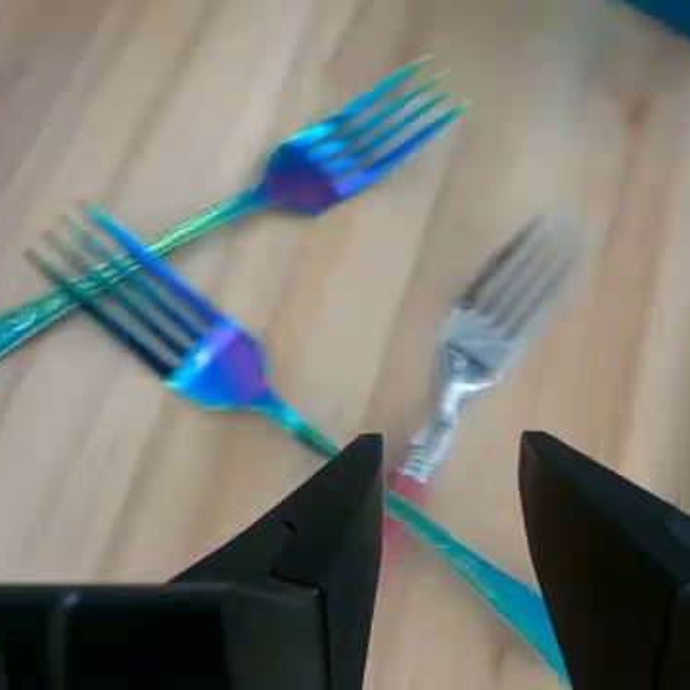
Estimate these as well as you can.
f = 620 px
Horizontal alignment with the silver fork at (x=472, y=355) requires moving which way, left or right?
The answer is right.
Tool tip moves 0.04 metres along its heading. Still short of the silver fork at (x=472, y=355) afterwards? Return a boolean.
True
